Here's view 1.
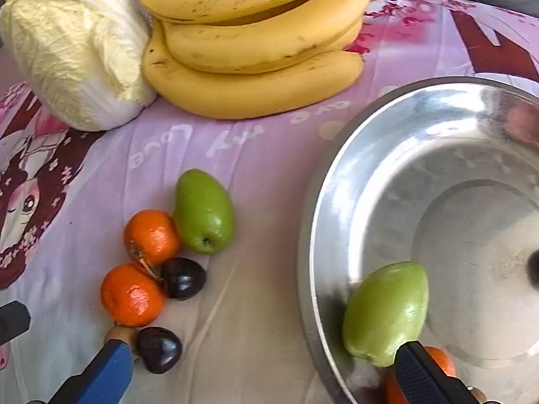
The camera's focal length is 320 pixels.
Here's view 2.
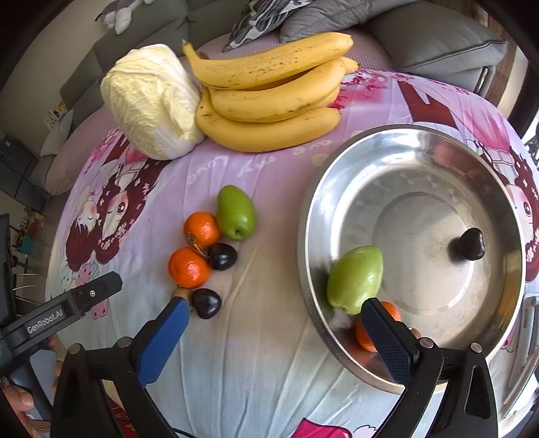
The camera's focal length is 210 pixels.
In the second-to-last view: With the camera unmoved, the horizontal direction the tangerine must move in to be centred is right.
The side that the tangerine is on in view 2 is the left.
